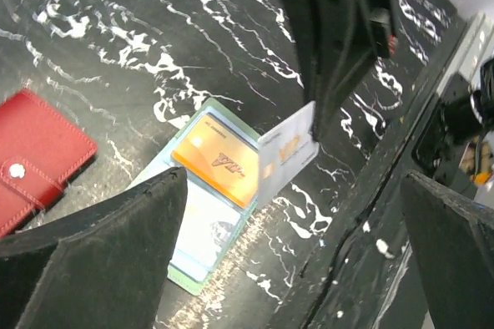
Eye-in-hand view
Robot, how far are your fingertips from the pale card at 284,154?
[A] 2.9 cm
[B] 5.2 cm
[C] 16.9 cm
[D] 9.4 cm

[D] 9.4 cm

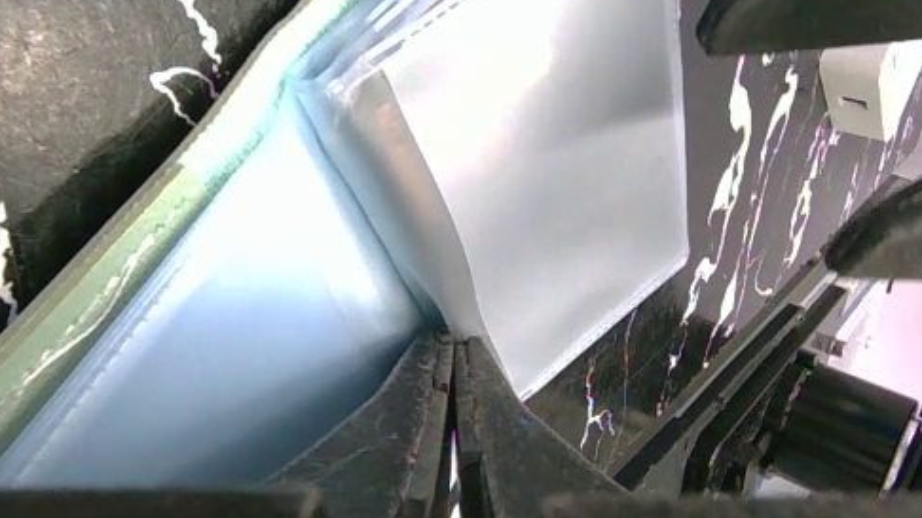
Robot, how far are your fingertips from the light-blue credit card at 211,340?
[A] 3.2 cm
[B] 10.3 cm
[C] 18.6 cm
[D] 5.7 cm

[D] 5.7 cm

